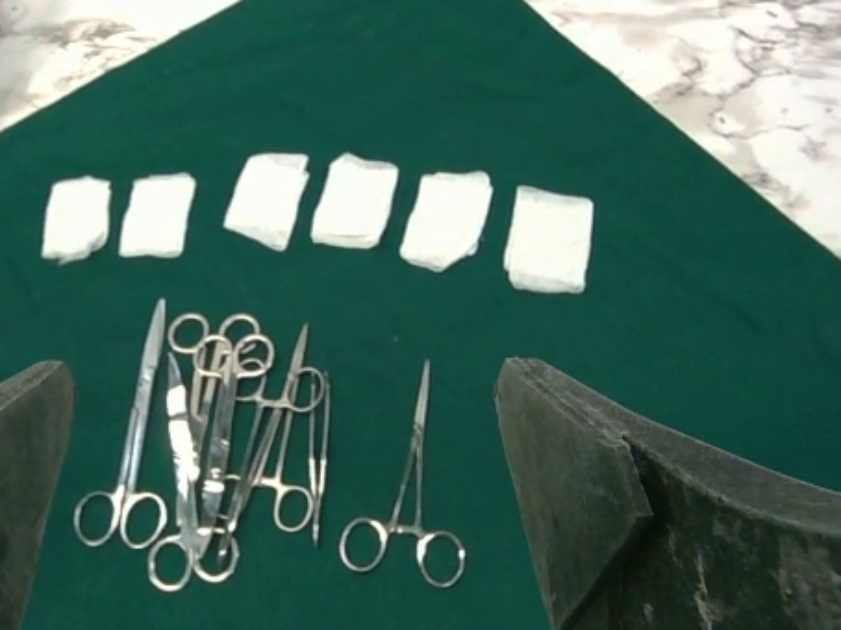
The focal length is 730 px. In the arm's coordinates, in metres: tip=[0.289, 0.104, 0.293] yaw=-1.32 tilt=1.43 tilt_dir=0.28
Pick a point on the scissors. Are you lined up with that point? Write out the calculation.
Scissors: pixel (393, 527)
Where the gripper would land if it went straight down: (397, 587)
Offset right in the picture ≈ 0.000 m
Offset up in the picture ≈ 0.030 m
Picture right, in the arm's axes = (cos(yaw), sin(yaw)) = (cos(-1.32), sin(-1.32)) = (0.248, -0.969)
Picture up, in the arm's axes = (-sin(yaw), cos(yaw)) = (0.969, 0.248)
Move = offset right × picture right + offset up × picture up = 0.000 × (0.248, -0.969) + 0.030 × (0.969, 0.248) = (0.029, 0.007) m
Target = tip + move = (0.289, 0.104) + (0.029, 0.007) = (0.318, 0.111) m
Length of the move = √(0.029² + 0.007²) = 0.030 m
Lined up (within 0.02 m)? 0.030 ≥ 0.02, so no
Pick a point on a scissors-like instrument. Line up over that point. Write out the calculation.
Scissors-like instrument: pixel (188, 536)
Where the gripper would land if it went straight down: (397, 587)
Offset right in the picture ≈ -0.117 m
Offset up in the picture ≈ 0.032 m
Picture right, in the arm's axes = (cos(yaw), sin(yaw)) = (cos(-1.32), sin(-1.32)) = (0.248, -0.969)
Picture up, in the arm's axes = (-sin(yaw), cos(yaw)) = (0.969, 0.248)
Move = offset right × picture right + offset up × picture up = -0.117 × (0.248, -0.969) + 0.032 × (0.969, 0.248) = (0.002, 0.121) m
Target = tip + move = (0.289, 0.104) + (0.002, 0.121) = (0.291, 0.225) m
Length of the move = √(0.002² + 0.121²) = 0.121 m
Lined up already (within 0.02 m)? 0.121 ≥ 0.02, so no
